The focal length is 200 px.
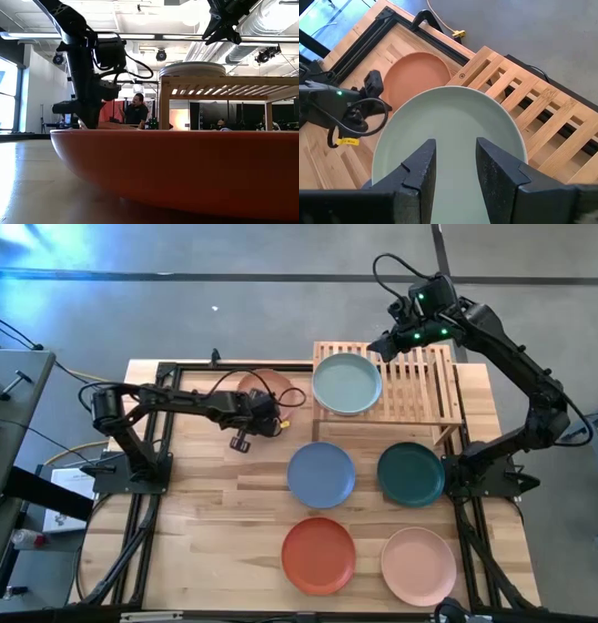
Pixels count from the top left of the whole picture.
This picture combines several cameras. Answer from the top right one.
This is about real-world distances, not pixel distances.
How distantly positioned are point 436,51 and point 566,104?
0.397m

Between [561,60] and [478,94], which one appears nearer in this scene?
[478,94]

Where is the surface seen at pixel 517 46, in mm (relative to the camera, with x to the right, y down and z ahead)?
(486, -467, 1461)

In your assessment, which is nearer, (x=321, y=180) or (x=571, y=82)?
(x=321, y=180)

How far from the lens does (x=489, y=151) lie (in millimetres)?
87

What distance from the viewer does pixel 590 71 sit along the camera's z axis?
1225 millimetres

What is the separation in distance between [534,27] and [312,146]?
5.006 feet

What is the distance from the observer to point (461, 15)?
1.780 meters

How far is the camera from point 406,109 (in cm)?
26.9

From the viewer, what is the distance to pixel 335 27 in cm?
250.9

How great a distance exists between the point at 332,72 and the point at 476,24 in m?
1.329

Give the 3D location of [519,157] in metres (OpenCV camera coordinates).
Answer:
(0.071, 0.046, 0.207)

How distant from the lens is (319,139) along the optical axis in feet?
1.989

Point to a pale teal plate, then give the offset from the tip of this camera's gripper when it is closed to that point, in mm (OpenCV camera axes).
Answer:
(445, 130), offset (-8, 5, 150)

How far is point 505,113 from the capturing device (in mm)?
222

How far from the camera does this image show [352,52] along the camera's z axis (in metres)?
0.679

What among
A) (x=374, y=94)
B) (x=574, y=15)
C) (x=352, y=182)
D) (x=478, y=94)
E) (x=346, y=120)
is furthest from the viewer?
(x=574, y=15)

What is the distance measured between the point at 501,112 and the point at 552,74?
4.094 ft
